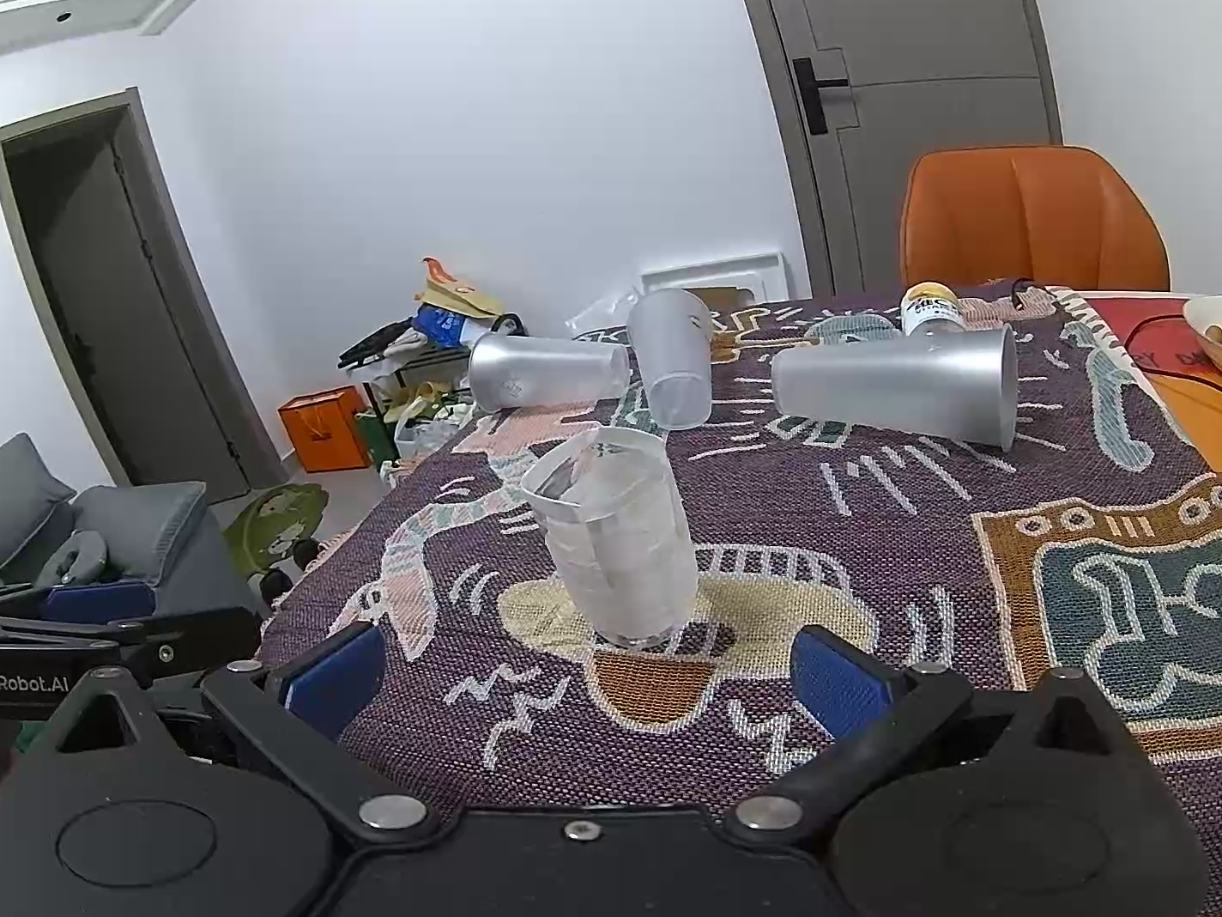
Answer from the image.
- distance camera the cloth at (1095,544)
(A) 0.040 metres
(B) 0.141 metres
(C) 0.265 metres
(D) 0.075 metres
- C
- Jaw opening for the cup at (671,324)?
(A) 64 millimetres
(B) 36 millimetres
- A
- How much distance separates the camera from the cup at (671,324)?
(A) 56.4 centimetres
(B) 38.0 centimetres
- A
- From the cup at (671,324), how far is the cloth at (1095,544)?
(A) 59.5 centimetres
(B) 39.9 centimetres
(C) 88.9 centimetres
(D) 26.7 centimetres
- B
